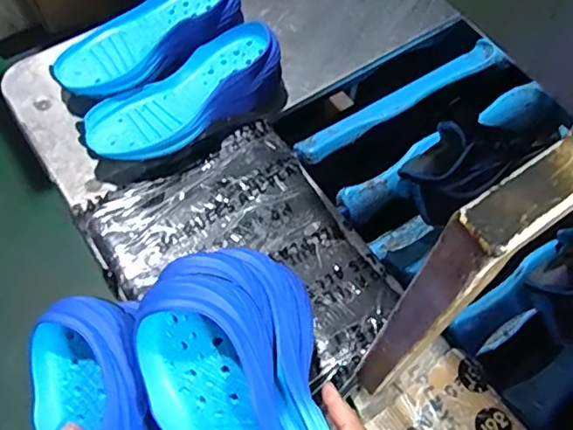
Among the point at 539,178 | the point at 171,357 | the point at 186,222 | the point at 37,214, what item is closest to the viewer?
the point at 539,178

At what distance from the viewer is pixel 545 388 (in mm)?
571

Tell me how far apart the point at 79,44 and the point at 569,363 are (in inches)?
25.25

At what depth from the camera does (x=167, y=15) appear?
65.2 centimetres

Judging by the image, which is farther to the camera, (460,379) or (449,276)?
(460,379)

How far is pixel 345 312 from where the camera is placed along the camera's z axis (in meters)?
0.54

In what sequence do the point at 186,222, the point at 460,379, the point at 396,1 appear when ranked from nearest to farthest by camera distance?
the point at 460,379
the point at 186,222
the point at 396,1

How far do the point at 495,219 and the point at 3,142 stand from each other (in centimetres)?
145.6

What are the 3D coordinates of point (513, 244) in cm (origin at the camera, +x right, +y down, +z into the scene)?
(9.1, 1.2, 22.3)

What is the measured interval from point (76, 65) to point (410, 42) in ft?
1.37

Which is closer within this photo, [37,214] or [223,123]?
[223,123]

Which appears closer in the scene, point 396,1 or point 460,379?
point 460,379

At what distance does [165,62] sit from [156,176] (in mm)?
135

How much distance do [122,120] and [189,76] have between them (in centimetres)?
8.8

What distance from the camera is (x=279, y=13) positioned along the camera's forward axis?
0.73 meters

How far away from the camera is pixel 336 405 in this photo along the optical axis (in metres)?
0.42

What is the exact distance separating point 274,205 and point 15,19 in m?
1.18

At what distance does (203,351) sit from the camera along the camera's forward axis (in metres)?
0.33

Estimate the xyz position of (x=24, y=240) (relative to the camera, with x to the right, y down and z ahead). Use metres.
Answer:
(-0.650, 0.064, 1.379)

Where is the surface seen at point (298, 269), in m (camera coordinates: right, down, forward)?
(0.012, 0.055, 0.564)

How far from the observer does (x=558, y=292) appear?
578mm

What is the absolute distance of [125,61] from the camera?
0.64 meters

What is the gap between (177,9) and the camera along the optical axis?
65.3 centimetres
